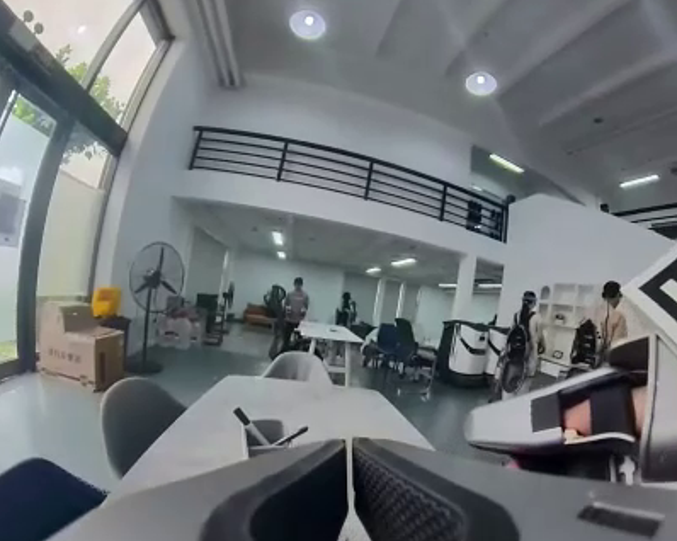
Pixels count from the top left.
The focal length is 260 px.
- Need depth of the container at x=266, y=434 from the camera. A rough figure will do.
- 0.4 metres
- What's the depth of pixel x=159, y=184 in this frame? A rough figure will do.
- 3.2 metres
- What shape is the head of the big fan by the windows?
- The fan's head is round.
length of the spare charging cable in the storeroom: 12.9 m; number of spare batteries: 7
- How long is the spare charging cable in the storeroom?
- The spare charging cable is 12.9 m long.
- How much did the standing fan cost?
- Can't tell from the photo
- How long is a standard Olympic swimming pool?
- A standard Olympic swimming pool is 50 metres long.
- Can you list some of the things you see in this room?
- Tables, chairs, a standing fan, cardboard boxes, people, ceiling lights, a balcony railing
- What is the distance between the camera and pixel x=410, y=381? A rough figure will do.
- 3.6 metres
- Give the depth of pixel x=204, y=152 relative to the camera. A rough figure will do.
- 4.0 metres
